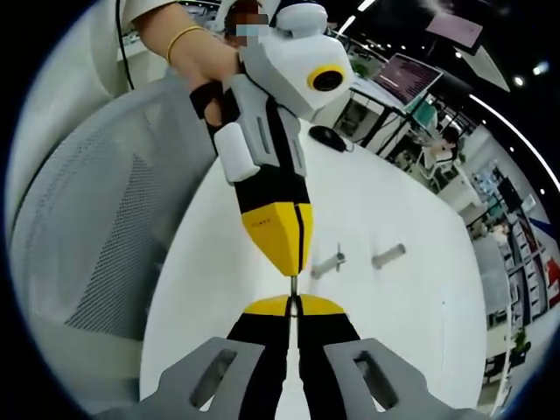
Weighing the surface at [416, 110] against the surface at [329, 213] for camera distance, the nearer is the surface at [329, 213].
The surface at [315, 292] and the surface at [389, 313] are 6 in apart.
The camera sees the surface at [410, 213] at a depth of 18 in.
Along the camera's viewing axis, the surface at [182, 231] is 8 in out.
In this photo, of the surface at [427, 123] and the surface at [389, 313], the more distant one is the surface at [427, 123].
The camera is separated from the surface at [315, 292] by 9 in.
The straight-line distance between the surface at [329, 213] and the surface at [182, 231] is 9 in.
